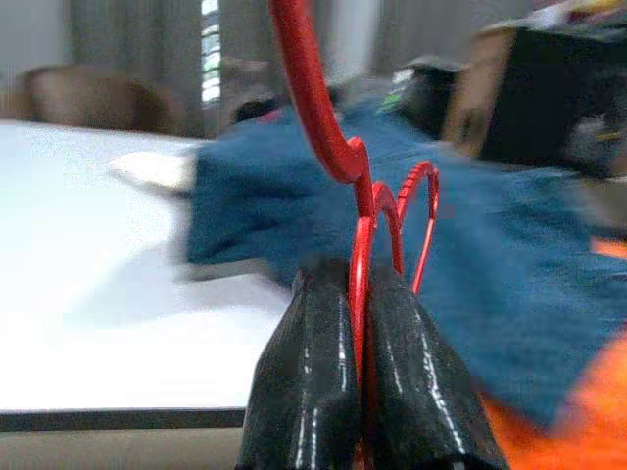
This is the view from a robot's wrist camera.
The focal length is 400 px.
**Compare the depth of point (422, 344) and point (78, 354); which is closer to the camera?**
Point (422, 344)

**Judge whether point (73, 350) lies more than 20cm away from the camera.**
Yes

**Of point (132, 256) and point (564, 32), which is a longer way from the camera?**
Point (564, 32)

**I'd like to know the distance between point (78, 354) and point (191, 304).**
~9.1cm

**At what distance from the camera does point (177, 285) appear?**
~36.0cm

